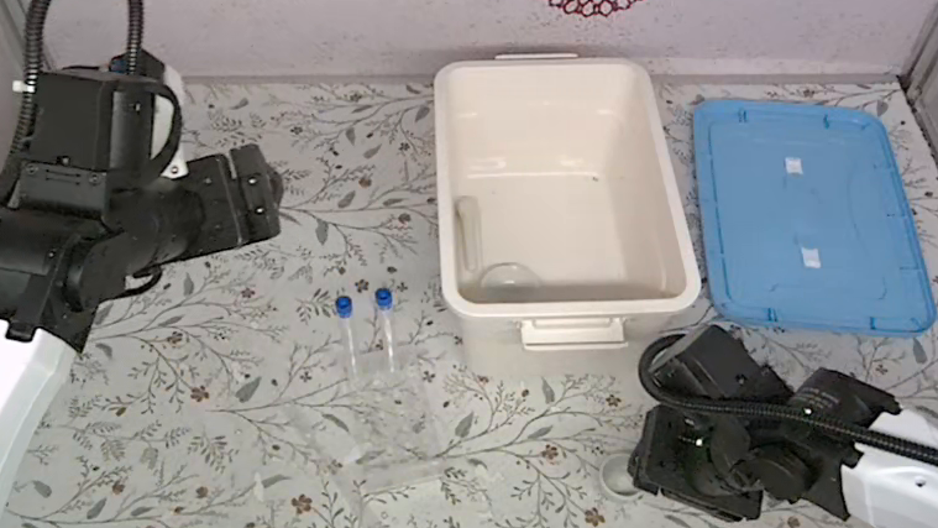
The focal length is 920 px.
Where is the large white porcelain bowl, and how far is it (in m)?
(508, 280), 1.019 m
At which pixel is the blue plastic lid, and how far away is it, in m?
(810, 221), 1.099 m
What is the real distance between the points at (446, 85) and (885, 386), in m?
0.562
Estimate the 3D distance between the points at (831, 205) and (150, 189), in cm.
83.5
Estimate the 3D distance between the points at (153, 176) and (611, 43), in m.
0.774
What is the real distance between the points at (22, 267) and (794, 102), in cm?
104.0
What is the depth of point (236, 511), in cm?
88.0
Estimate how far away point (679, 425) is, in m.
0.755
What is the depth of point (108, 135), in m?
0.519
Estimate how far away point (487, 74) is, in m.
1.014
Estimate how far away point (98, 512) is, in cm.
87.9
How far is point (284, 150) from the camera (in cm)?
117.4
